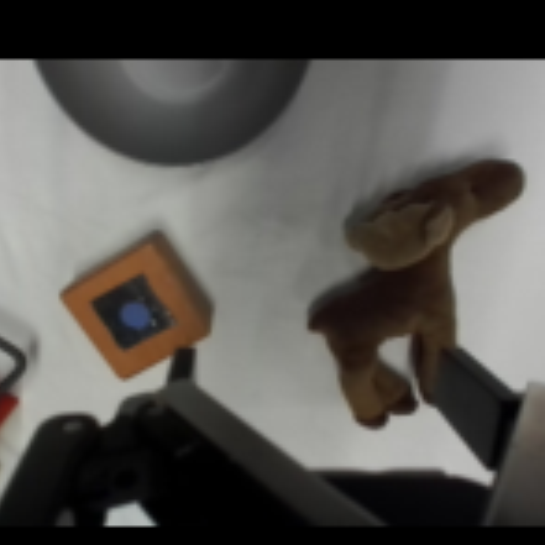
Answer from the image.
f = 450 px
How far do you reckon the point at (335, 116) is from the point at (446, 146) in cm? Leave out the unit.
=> 8.7
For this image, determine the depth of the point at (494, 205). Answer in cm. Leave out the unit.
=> 33.8
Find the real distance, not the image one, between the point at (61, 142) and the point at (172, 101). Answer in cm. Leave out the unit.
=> 9.1
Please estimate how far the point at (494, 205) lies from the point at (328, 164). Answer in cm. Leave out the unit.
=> 12.1
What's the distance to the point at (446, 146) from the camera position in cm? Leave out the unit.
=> 35.8
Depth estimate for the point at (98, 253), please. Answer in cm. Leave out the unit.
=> 35.5
